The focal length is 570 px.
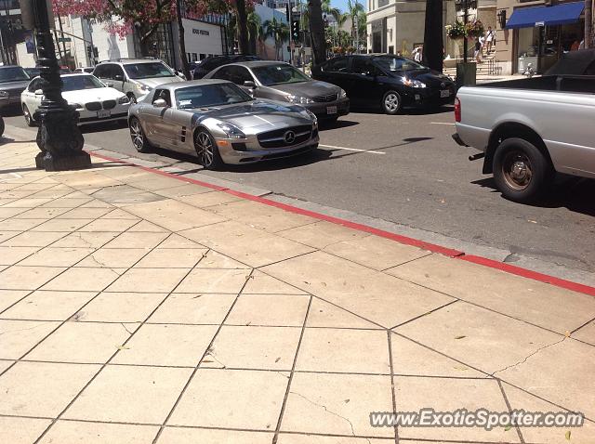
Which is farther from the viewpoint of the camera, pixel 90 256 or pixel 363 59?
pixel 363 59

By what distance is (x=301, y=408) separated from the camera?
2.89m

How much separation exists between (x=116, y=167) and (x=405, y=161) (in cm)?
498

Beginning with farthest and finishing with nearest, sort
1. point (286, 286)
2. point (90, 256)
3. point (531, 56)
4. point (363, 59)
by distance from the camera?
point (531, 56)
point (363, 59)
point (90, 256)
point (286, 286)

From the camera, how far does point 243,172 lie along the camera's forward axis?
9.54 meters

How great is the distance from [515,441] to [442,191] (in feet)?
17.2

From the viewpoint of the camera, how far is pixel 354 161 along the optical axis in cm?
991

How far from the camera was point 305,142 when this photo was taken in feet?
32.1

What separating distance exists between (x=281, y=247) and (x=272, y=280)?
864 millimetres

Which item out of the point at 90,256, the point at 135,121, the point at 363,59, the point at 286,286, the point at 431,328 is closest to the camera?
the point at 431,328

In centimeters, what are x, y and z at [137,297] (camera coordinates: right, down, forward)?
(-122, 58, 432)

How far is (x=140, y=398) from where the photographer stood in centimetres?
302

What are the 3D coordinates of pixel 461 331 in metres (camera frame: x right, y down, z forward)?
(1.05, 0.70, 3.64)

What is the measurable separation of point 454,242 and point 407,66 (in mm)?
11678

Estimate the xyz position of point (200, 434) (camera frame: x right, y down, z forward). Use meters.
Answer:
(-0.47, 1.02, 2.73)

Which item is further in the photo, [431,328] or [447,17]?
[447,17]

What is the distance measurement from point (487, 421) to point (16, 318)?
322 cm

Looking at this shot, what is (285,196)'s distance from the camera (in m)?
7.82

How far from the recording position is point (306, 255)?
5.11m

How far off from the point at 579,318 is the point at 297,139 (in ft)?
21.1

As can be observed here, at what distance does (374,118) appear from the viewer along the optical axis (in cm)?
1530

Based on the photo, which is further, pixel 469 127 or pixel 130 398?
pixel 469 127

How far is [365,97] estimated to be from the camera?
1606 centimetres
